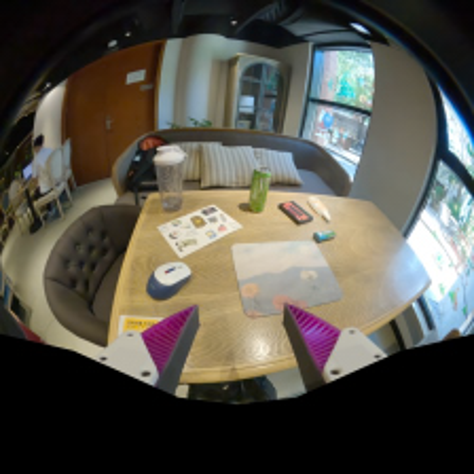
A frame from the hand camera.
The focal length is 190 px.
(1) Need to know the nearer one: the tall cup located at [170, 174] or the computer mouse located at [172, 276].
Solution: The computer mouse.
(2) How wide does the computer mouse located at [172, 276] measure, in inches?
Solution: 2.7 in.
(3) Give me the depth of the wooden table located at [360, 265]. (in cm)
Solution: 48.0 cm.
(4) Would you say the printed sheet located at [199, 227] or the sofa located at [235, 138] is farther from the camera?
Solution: The sofa.
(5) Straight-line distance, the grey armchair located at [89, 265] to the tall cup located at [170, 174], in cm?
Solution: 54.2 cm.
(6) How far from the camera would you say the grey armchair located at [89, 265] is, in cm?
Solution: 59.6 cm.
